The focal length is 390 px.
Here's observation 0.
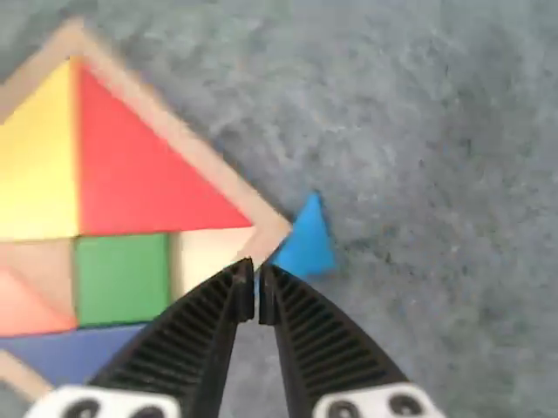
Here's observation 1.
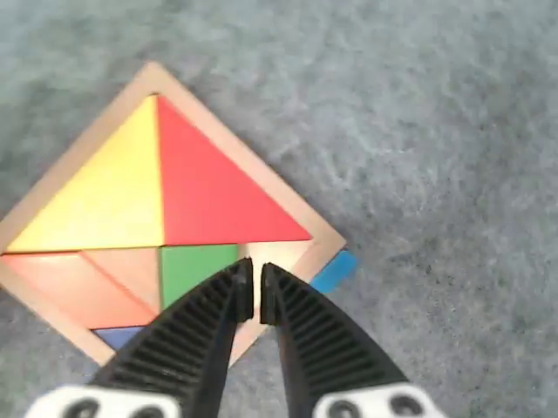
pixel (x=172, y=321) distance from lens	95 millimetres
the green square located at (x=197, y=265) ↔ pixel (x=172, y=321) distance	87 millimetres
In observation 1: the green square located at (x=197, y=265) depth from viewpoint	182 millimetres
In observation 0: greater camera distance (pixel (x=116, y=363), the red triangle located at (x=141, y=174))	the red triangle located at (x=141, y=174)
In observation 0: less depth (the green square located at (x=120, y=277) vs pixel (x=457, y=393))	the green square located at (x=120, y=277)
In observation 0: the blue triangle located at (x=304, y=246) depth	172 millimetres
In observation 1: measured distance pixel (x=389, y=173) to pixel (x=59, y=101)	162 millimetres
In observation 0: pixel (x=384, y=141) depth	183 millimetres
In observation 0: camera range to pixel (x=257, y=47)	173 millimetres
